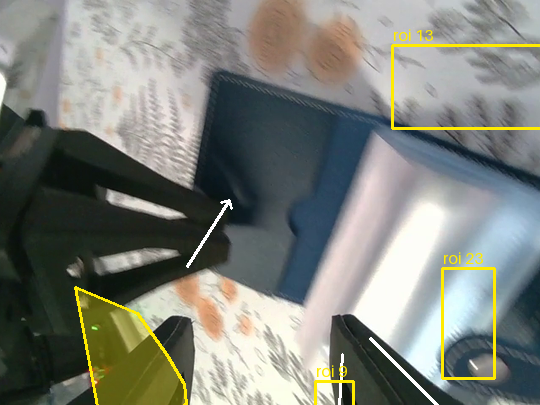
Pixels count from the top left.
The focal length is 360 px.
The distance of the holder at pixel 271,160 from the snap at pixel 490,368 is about 116 mm.
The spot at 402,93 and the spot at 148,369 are 135 mm apart.
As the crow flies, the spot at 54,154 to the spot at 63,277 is 50 mm.
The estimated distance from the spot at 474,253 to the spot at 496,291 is 16 mm.
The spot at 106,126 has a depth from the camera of 371 mm.
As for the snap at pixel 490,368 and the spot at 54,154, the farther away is the spot at 54,154.
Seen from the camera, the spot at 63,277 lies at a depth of 132 mm.
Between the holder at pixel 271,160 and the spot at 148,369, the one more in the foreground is the spot at 148,369.
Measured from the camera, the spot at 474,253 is 116 mm away.
